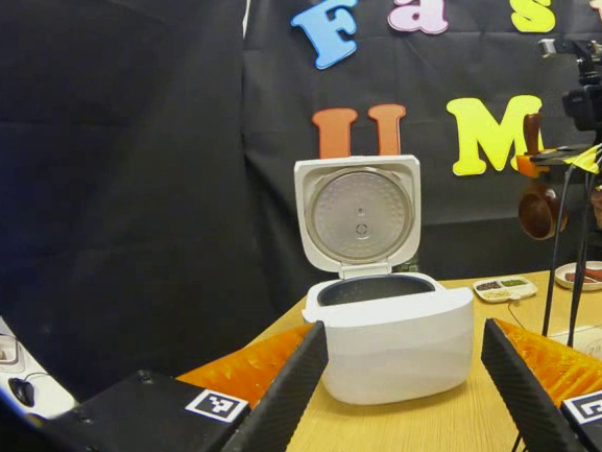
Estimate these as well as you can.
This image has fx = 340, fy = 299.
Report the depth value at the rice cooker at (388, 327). 13.5 inches
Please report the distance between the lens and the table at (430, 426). 12.6 inches
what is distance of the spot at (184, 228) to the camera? 36.2 inches
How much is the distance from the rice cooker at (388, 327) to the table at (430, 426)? 6.5 inches
